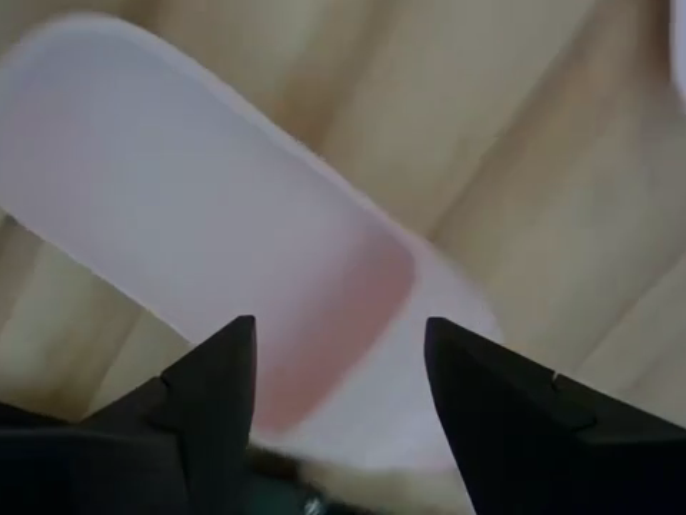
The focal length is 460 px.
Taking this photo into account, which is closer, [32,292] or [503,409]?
[503,409]

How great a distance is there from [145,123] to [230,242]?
0.180 feet

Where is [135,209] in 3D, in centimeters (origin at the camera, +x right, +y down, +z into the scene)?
(-7.8, -1.8, 16.6)

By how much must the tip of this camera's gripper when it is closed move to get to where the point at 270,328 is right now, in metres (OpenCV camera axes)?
(-0.032, 0.012, 0.095)

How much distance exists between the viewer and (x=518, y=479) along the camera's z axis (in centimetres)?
7.2

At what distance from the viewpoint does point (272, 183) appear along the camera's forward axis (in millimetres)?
180

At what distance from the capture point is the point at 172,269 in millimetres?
179

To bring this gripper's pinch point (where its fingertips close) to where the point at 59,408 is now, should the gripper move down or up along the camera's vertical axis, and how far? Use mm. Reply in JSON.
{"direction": "down", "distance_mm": 50}

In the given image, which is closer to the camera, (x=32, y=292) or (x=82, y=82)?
(x=82, y=82)

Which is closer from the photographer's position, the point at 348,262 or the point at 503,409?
the point at 503,409

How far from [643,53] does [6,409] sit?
12.70 inches

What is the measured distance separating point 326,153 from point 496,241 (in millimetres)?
98

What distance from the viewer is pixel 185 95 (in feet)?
0.514

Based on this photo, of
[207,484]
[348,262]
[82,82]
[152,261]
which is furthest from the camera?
[348,262]

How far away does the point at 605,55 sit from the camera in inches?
8.16

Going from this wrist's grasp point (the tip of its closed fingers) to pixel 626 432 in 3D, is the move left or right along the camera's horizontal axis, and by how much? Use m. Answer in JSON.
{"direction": "right", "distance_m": 0.035}

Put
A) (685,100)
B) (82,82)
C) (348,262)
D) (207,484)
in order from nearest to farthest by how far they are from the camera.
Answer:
(207,484) → (82,82) → (348,262) → (685,100)

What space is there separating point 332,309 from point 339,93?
0.302 feet

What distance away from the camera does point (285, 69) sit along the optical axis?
0.564 feet

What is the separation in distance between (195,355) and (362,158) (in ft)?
0.436

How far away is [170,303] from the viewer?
0.607 ft

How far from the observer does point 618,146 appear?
229 mm

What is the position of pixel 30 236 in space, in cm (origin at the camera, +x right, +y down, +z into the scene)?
(-12.2, -0.8, 16.9)

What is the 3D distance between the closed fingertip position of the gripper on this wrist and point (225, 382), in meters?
0.041

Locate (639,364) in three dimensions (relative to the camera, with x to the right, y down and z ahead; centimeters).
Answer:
(18.3, 6.6, 30.2)

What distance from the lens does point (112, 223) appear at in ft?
0.541

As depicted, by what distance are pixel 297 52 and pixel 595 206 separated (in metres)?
0.165
